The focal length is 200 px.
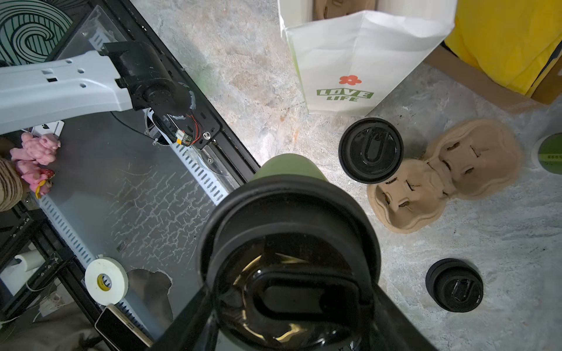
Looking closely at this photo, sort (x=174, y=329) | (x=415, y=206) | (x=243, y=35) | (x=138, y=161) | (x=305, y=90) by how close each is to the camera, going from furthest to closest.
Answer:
1. (x=138, y=161)
2. (x=243, y=35)
3. (x=415, y=206)
4. (x=305, y=90)
5. (x=174, y=329)

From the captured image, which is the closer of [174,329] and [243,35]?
[174,329]

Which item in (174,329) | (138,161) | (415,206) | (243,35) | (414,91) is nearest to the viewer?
(174,329)

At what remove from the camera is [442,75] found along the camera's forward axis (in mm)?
362

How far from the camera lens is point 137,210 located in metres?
0.462

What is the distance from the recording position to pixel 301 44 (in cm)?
16.0

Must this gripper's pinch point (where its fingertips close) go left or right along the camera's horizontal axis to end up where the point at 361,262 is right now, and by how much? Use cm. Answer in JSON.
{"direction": "right", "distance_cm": 2.8}

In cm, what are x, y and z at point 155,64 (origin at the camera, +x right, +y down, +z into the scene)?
(-20.6, -15.6, 30.3)

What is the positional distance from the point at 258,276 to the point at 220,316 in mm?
26

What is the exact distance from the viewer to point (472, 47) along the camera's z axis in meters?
0.306

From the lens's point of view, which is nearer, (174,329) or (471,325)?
(174,329)

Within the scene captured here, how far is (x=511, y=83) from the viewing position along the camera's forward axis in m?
0.319

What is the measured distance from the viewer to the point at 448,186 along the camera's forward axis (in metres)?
0.313

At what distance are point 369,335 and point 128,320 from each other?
65.2cm

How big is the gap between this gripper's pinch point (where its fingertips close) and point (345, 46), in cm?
17.1

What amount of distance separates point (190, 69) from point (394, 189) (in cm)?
47.5

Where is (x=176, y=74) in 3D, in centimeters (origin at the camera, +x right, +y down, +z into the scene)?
(-24.0, -19.7, 42.2)

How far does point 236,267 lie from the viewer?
0.079 m

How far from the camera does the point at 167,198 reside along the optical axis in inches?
17.65

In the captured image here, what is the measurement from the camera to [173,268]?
459 millimetres

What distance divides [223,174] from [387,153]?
31.9 centimetres

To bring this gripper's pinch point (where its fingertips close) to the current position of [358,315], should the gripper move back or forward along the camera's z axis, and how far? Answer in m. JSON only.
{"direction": "back", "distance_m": 0.024}

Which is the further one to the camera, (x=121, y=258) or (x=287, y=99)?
(x=121, y=258)

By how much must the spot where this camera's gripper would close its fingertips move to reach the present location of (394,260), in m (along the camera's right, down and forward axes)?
(0.210, 0.113, 0.300)

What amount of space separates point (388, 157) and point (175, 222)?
1.483 feet

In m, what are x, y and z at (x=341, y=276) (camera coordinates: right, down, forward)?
(0.020, 0.038, 0.077)

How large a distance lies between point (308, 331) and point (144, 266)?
0.544 m
